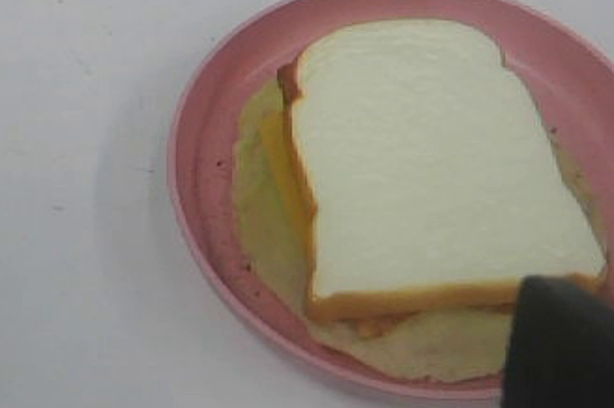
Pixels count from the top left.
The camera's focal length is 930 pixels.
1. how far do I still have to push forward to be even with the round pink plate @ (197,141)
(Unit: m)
0.286 meters
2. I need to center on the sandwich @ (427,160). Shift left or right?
Right
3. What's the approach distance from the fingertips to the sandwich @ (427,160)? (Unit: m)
0.229 meters
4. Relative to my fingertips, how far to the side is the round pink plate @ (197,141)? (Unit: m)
Left: 0.009 meters
